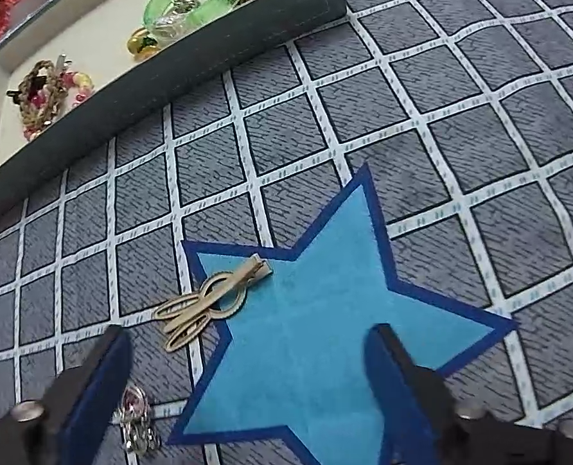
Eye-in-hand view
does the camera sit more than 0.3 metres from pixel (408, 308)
No.
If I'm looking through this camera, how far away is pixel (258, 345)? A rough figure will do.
Roughly 0.15 metres.
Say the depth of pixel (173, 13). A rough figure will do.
Roughly 0.23 metres.
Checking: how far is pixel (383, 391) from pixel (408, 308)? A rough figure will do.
Roughly 0.05 metres.
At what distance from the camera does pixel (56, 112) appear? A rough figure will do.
Roughly 0.24 metres.
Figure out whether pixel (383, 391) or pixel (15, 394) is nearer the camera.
Pixel (383, 391).
